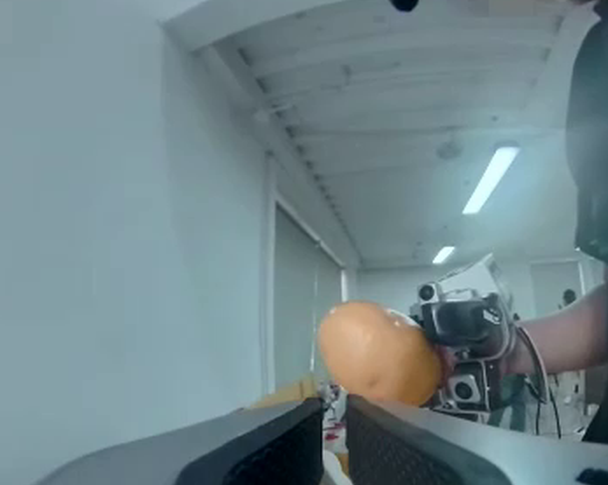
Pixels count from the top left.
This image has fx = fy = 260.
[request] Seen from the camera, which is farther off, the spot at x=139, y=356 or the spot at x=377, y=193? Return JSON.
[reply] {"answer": "spot at x=377, y=193"}
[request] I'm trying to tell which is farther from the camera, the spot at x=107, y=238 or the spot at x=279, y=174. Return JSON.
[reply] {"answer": "spot at x=279, y=174"}
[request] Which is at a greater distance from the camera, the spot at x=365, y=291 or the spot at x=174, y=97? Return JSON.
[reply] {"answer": "spot at x=365, y=291"}
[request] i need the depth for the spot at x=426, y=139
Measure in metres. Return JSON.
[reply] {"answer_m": 2.08}
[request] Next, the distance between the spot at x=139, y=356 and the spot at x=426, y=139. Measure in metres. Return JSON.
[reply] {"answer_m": 2.44}
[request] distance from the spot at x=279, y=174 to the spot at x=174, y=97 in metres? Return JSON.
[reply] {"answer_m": 1.26}
